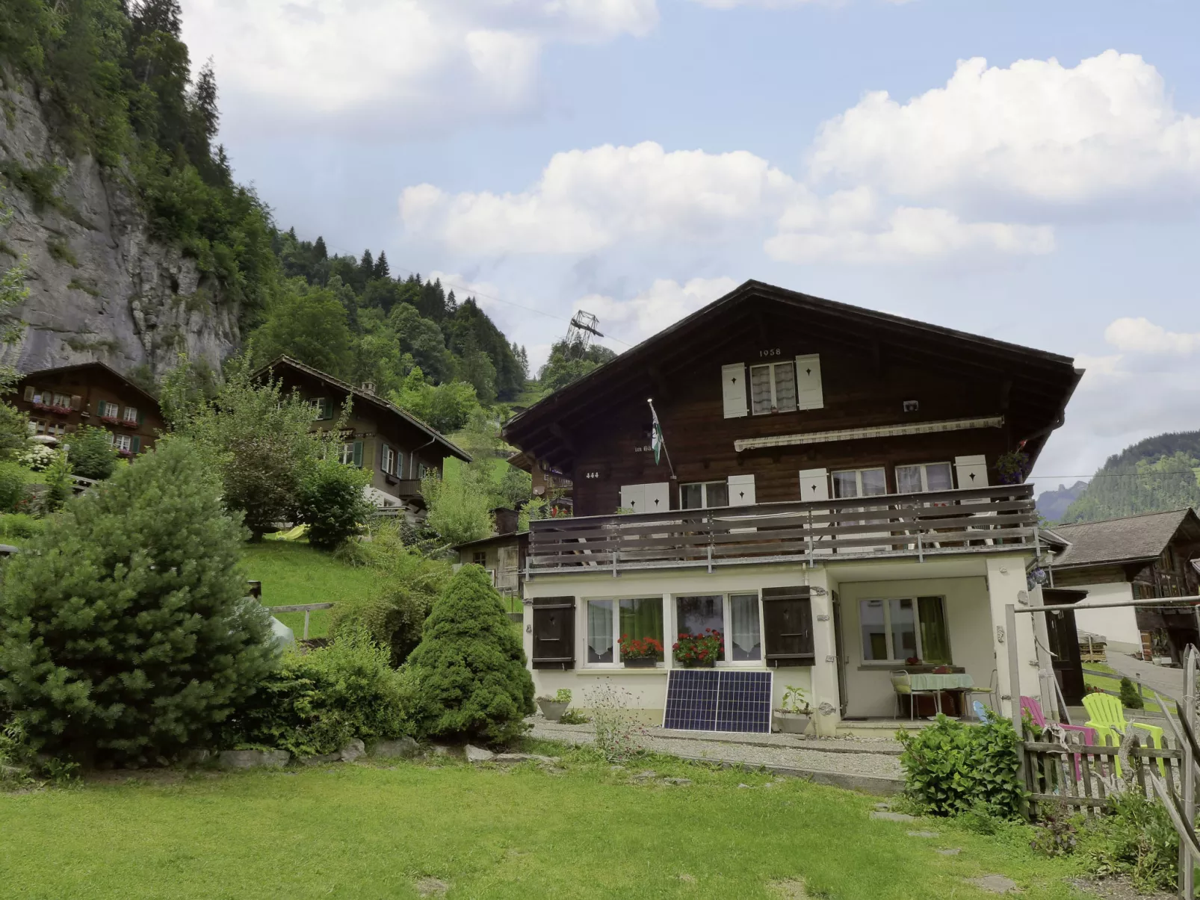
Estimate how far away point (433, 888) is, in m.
6.891
